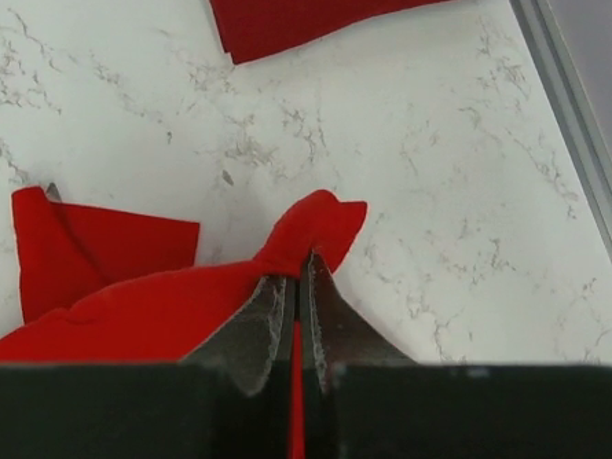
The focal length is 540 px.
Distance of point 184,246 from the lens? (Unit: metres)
0.400 m.
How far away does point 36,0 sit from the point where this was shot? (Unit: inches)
16.3 in.
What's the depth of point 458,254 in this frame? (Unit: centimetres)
42.3 cm.
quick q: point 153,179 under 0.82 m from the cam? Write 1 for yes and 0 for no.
1
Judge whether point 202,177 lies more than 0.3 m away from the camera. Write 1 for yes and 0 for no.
1
